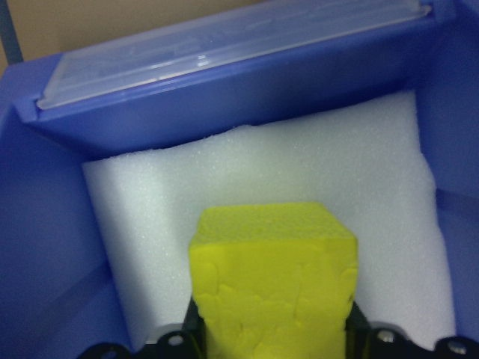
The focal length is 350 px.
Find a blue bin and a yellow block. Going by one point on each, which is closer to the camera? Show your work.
Blue bin: at (60, 308), depth ≈ 14.7 cm
Yellow block: at (273, 265), depth ≈ 12.5 cm
Comparison: 12.5 < 14.7
Closer to the camera: yellow block
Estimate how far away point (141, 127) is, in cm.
16.7
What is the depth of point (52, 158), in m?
0.161
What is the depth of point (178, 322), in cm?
12.0
